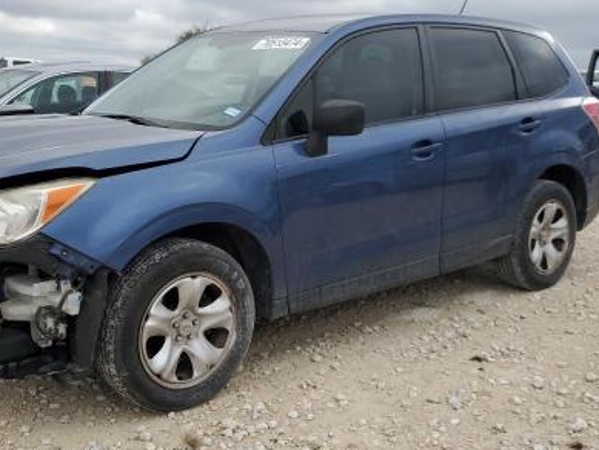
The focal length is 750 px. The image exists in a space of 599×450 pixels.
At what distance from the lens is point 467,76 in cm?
452

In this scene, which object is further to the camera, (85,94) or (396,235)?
(85,94)

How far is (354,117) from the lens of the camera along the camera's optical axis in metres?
3.46

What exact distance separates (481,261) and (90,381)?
2.46m

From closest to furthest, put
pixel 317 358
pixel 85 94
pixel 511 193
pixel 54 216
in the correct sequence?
1. pixel 54 216
2. pixel 317 358
3. pixel 511 193
4. pixel 85 94

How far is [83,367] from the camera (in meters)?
3.07

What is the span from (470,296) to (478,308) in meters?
0.23

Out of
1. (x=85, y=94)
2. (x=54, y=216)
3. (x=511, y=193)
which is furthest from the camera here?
(x=85, y=94)

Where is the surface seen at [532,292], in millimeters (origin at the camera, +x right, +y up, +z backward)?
(1564, -448, -5099)

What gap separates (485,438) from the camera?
10.7ft

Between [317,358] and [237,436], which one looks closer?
[237,436]

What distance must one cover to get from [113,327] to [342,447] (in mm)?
1068

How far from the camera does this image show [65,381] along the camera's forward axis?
326cm

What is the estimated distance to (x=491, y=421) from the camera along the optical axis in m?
3.40

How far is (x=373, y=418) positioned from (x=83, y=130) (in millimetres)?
1889

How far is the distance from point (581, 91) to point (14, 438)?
4252 millimetres

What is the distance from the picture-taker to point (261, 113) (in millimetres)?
3547

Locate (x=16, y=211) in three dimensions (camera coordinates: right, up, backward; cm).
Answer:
(-112, 5, -295)

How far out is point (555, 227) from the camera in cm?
509

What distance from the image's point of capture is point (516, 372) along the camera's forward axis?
12.9ft

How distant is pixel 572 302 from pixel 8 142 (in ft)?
11.8

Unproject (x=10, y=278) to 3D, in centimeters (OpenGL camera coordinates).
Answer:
(-115, -21, -298)

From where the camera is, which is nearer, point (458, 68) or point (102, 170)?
point (102, 170)
